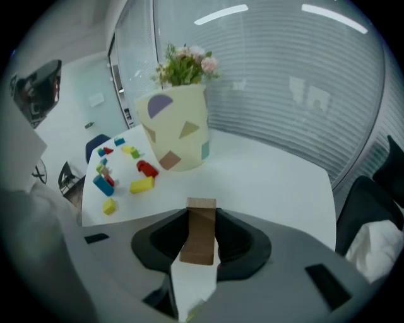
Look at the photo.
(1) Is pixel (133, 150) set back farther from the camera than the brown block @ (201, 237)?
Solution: Yes
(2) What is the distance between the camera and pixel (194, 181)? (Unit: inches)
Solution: Approximately 8.8 inches
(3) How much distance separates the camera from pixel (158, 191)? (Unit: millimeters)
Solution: Approximately 209 millimeters
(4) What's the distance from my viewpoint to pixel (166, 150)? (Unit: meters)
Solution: Approximately 0.212 meters
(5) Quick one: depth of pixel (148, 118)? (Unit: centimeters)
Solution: Approximately 17.0 centimeters
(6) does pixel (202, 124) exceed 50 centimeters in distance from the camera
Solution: No
